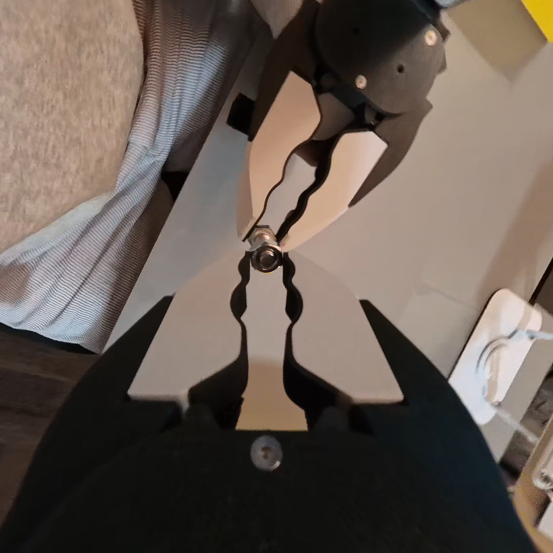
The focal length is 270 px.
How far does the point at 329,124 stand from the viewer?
0.551ft

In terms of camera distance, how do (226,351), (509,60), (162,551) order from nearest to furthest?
1. (162,551)
2. (226,351)
3. (509,60)

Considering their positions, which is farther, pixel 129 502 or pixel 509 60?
pixel 509 60

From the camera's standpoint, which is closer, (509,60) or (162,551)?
(162,551)

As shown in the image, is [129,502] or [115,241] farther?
[115,241]

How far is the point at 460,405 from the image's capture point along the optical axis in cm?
6.6

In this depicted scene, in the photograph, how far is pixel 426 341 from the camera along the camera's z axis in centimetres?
40.8

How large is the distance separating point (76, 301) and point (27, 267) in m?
0.055

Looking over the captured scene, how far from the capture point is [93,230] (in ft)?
0.905

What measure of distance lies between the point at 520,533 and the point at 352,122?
0.183m

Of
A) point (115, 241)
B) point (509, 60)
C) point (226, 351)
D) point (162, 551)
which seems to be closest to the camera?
point (162, 551)

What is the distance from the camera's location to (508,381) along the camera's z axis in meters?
0.504

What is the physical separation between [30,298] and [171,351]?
12.06 inches

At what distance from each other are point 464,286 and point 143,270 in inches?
17.28

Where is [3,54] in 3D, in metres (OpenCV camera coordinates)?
(-0.142, -0.116, 0.130)

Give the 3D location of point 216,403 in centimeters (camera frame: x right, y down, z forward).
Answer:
(-1.6, 3.4, 7.1)

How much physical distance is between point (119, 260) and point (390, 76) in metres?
0.296

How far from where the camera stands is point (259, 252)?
137 mm

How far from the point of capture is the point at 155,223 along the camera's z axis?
32.7cm

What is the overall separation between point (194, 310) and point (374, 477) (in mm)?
65

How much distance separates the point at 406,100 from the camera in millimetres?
145

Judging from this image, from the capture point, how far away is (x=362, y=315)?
0.091 m

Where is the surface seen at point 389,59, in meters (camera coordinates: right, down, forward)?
(0.059, -0.114, 0.138)
